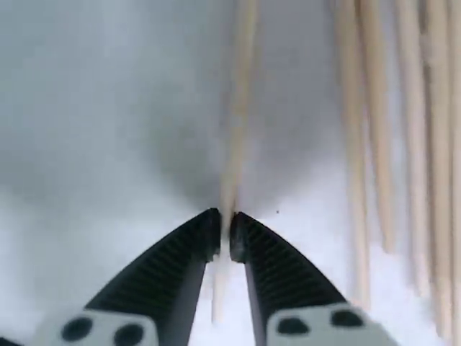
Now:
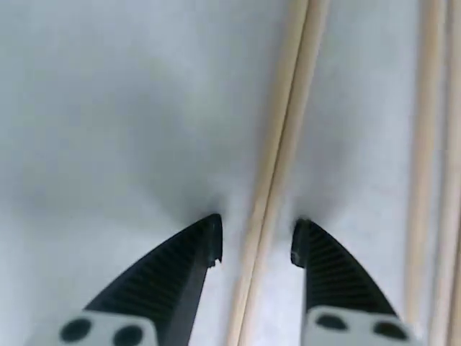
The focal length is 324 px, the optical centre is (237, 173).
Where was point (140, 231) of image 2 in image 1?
[98, 180]
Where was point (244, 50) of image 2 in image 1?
out of view
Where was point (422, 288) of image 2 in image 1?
[393, 224]
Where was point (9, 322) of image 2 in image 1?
out of view
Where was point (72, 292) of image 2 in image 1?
[40, 247]
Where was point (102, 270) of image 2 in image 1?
[66, 223]
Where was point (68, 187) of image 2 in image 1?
[20, 140]
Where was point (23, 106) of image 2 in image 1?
out of view
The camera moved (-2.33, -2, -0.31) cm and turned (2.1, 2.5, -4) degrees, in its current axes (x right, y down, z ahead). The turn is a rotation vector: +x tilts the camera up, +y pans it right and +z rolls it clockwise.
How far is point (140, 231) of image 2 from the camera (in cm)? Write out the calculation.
Match in image 1: (98, 180)
Lens distortion: small
Without the rotation = (98, 180) rotated by (-2.1, -2.5, 4) degrees = (80, 182)
Parallax in x = 80 - 140 = -60 px
Pixels from centre = 80 - 237 = -157 px
Depth = (focal length * move right - pixels from centre * move ahead) / parallax = (324 * (-2.33) - (-157) * (-0.31)) / (-60) = (-754.92 - 48.67) / (-60) = -803.59 / (-60) = 13.4 cm
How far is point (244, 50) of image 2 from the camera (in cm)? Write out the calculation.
Match in image 1: out of view, so can't triangulate
Depth by eye: about 11.6 cm
